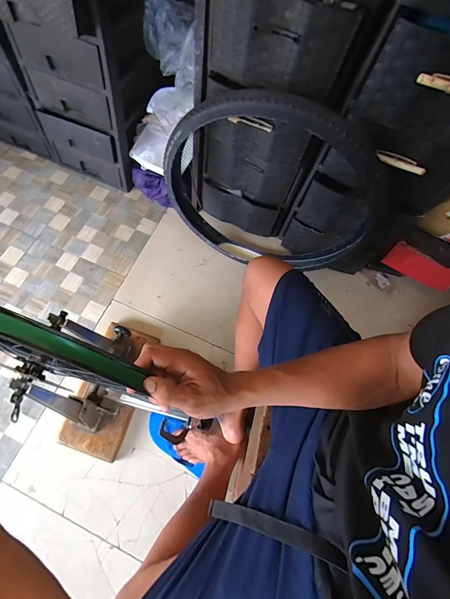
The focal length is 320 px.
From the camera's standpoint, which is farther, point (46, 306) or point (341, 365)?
point (46, 306)

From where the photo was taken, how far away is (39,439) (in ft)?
3.181

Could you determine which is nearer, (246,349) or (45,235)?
(246,349)

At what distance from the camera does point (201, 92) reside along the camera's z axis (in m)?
0.808

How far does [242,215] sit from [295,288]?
0.600m

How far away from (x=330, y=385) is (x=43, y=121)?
52.08 inches

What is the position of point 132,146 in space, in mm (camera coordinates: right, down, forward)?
(-362, -599, 1161)

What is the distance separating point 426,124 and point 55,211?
4.195ft

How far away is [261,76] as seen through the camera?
27.73 inches

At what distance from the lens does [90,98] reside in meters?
0.940

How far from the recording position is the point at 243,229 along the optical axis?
1278 millimetres

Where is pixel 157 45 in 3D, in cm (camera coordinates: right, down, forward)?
(-21.6, -81.5, 92.7)

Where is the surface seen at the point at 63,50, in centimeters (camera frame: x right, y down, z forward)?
(-46.2, -71.5, 81.0)

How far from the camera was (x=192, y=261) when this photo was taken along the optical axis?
1225 mm

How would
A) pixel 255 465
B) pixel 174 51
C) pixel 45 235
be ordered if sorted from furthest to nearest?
pixel 45 235 → pixel 174 51 → pixel 255 465

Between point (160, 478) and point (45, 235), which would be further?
point (45, 235)

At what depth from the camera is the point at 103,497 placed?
949 millimetres

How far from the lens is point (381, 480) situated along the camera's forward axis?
29.4 cm

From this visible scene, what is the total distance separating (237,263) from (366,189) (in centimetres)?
51.2

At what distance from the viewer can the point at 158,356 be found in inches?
14.87

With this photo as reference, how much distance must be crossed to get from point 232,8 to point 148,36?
47.1 cm

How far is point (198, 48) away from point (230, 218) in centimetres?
61.2

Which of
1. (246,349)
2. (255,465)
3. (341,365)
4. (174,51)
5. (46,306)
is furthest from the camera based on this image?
(46,306)
